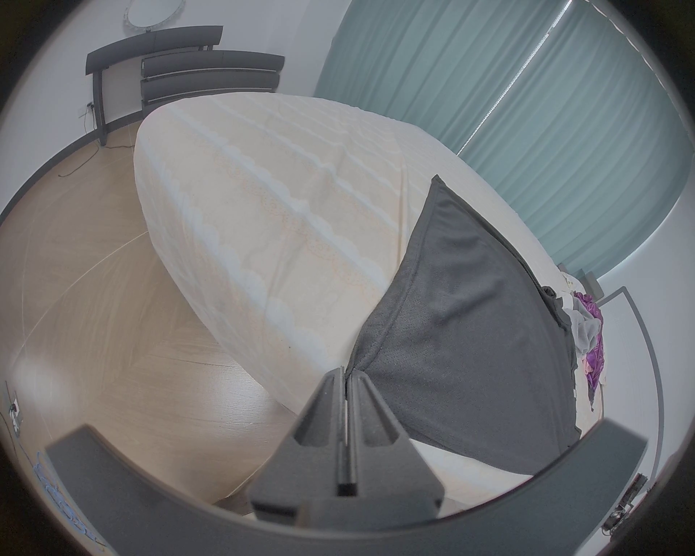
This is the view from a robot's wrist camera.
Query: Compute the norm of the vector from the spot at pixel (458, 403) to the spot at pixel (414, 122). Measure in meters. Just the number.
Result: 1.861
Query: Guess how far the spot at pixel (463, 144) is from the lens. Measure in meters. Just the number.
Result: 1.125
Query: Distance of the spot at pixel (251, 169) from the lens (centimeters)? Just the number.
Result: 15.9
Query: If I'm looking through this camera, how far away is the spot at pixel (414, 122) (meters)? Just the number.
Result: 1.244
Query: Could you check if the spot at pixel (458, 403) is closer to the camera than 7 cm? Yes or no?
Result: no
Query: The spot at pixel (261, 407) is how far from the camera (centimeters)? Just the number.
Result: 38.2
